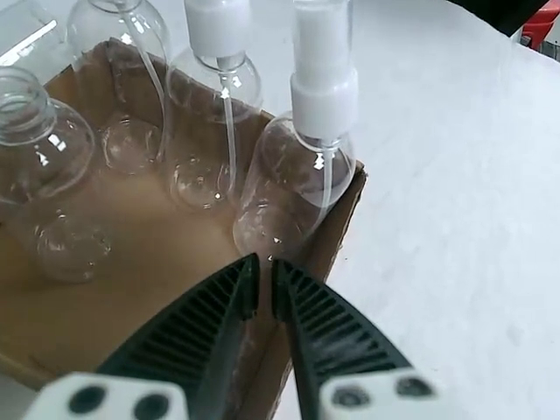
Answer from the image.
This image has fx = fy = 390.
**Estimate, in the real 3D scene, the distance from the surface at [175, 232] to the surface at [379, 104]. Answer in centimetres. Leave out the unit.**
18.2

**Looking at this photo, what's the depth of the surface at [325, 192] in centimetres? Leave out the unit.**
15.8

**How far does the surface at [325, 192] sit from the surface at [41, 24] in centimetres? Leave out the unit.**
23.7

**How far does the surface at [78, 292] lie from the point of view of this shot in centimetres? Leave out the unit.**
19.7

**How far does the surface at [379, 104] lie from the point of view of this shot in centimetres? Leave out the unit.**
30.3

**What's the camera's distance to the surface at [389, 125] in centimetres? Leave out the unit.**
29.6

